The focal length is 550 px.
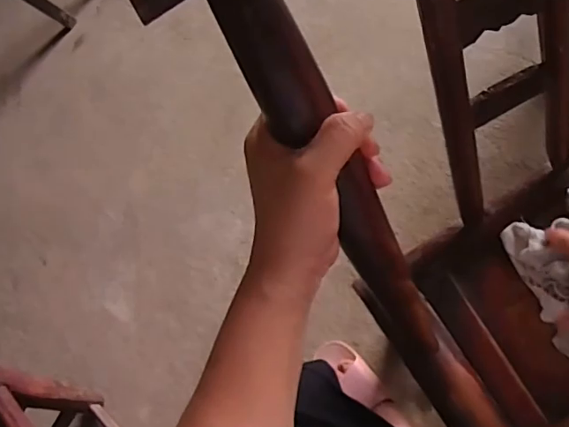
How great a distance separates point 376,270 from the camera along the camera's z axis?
36.9 centimetres

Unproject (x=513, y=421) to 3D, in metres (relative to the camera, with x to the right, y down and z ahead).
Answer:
(0.198, 0.184, 0.424)

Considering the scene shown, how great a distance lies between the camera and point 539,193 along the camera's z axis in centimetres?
48.2

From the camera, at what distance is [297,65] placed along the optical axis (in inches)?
11.10

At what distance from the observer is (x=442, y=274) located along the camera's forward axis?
49.5 centimetres

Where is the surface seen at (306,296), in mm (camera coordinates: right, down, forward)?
(13, 49, 321)

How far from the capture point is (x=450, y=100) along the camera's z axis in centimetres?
37.8

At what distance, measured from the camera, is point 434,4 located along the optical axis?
12.26 inches

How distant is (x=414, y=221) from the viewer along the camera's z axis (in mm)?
843

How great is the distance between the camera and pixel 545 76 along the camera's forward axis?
1.274ft

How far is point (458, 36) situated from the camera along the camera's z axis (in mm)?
333

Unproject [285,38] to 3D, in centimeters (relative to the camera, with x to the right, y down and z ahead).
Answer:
(-0.4, -9.1, 27.6)
